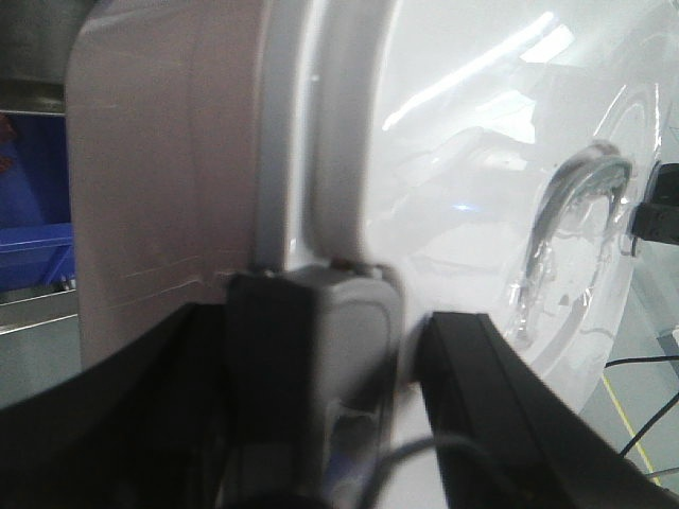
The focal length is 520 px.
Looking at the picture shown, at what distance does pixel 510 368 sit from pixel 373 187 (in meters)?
0.040

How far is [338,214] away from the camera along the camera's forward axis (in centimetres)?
9.8

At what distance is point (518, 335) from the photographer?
0.174 metres

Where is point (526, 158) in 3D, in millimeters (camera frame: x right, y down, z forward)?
(54, -20, 142)

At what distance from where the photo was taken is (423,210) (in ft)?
0.367

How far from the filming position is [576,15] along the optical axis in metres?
0.138

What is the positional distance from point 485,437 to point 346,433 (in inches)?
1.30

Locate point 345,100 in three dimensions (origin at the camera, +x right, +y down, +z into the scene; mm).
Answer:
(3, -23, 93)

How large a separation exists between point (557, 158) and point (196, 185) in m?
0.107

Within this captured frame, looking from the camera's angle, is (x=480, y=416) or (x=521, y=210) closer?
(x=480, y=416)

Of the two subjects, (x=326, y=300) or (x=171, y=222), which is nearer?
(x=326, y=300)

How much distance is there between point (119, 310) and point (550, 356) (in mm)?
159

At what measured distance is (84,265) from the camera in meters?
0.149

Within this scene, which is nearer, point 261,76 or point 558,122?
point 261,76

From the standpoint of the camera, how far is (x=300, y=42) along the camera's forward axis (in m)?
0.090

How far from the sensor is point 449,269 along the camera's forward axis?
0.125 metres

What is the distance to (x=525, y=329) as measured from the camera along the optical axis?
6.94 inches
